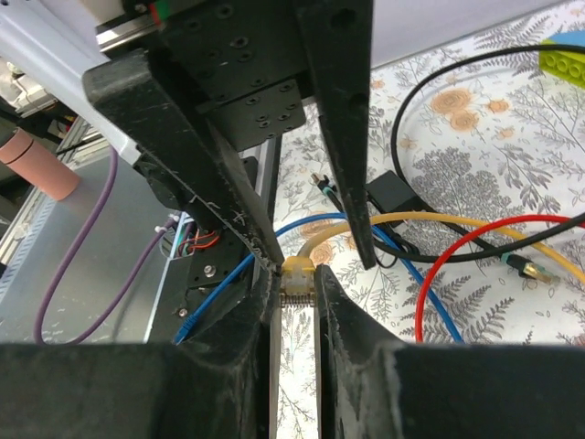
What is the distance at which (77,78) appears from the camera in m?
0.358

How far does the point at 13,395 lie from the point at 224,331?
5.4 cm

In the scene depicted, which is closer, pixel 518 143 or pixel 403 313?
pixel 403 313

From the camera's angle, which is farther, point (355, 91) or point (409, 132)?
point (409, 132)

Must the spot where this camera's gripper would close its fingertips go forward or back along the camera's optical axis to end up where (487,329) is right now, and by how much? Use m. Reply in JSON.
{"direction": "forward", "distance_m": 0.152}

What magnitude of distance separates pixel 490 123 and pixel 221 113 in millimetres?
360

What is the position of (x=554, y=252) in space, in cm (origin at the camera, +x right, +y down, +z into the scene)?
(20.6, 2.6, 30.3)

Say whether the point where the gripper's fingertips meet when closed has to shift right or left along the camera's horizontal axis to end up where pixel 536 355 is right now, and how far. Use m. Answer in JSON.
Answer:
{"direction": "right", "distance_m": 0.019}

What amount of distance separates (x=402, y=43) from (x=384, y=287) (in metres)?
0.416

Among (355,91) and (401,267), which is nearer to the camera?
(355,91)

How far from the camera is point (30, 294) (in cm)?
60.9

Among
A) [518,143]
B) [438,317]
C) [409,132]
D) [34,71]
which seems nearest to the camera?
[438,317]

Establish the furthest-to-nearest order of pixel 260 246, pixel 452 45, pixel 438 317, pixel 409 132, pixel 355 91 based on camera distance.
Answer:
pixel 452 45
pixel 409 132
pixel 438 317
pixel 260 246
pixel 355 91

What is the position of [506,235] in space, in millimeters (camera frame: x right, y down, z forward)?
(186, 14, 337)

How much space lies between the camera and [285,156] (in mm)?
543

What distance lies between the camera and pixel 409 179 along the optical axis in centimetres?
42.4

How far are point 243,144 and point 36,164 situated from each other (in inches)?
26.60

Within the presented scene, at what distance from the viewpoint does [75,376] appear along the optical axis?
33 millimetres

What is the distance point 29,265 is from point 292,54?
0.698m

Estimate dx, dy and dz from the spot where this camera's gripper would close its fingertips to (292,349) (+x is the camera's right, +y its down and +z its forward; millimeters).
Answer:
(-2, 100, 213)

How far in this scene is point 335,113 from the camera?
5.47 inches

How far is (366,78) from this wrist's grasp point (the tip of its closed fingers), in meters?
0.073

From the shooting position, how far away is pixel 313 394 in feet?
1.080

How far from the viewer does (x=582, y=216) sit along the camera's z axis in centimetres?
28.3

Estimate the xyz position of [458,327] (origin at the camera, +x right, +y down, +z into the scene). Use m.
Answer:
(0.133, 0.087, 0.311)

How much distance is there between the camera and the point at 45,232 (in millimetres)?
711

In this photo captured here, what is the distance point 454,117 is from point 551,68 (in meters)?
0.112
